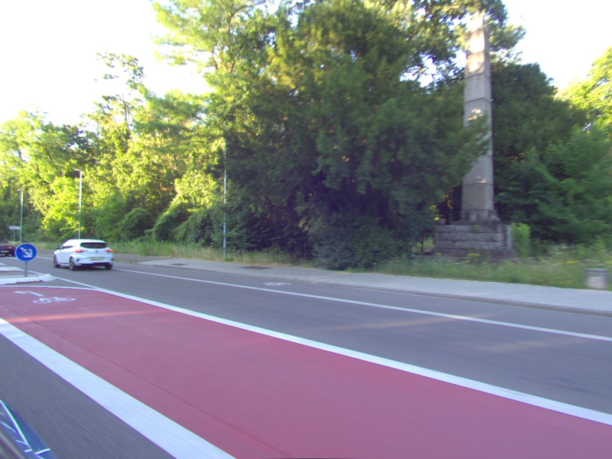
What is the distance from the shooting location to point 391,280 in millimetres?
12949

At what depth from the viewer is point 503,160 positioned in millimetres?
18706

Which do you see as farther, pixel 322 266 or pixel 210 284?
pixel 322 266

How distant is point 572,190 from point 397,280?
9.91 meters

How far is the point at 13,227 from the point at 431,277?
77049 millimetres

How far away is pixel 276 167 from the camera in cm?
1594

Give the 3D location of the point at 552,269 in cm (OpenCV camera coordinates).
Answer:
(784, 123, 1195)

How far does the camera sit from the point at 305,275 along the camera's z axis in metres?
14.9

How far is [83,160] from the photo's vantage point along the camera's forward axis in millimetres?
65375

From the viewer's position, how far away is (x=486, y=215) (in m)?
17.7

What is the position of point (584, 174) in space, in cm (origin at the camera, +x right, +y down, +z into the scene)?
(1354, -259, 1824)

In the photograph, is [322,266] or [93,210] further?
[93,210]

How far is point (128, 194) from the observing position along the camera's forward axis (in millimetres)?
37388

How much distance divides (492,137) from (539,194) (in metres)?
6.43

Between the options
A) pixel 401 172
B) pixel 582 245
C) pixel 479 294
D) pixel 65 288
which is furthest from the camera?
pixel 582 245

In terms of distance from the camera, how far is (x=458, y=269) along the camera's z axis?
13407 millimetres

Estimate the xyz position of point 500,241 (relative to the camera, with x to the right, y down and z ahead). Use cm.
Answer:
(841, 49, 1628)

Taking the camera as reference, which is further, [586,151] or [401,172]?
[586,151]

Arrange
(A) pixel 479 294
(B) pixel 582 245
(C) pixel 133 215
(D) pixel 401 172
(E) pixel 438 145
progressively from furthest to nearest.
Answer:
(C) pixel 133 215, (B) pixel 582 245, (D) pixel 401 172, (E) pixel 438 145, (A) pixel 479 294

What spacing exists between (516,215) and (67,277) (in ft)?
65.6

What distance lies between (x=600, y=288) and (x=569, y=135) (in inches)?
506

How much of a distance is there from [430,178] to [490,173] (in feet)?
20.6

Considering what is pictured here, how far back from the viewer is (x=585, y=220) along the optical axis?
14.9 meters
